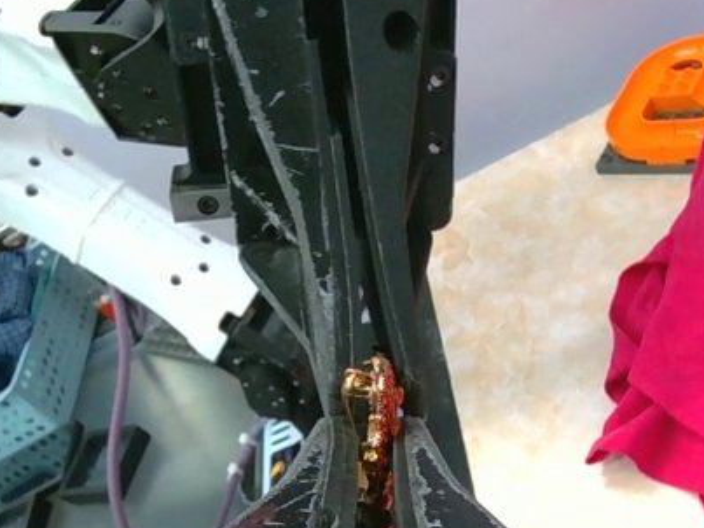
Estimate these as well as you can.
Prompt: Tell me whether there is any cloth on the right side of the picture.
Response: Yes, there is cloth on the right side.

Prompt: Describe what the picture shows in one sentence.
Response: A black, scuffed robot gripper holds a shiny gold and reddish ornament above a pale surface, with a bright pinkish-red cloth and an orange object to the right and a basket to the left.

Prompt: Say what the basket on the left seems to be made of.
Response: Plastic

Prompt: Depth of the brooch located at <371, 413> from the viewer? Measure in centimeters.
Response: 13.4 cm from the camera.

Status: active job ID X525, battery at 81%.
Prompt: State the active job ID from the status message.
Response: X525

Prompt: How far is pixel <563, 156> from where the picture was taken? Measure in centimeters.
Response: Looks like 68.9 cm.

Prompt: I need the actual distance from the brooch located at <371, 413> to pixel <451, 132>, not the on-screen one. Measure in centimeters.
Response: Just about 9.3 cm.

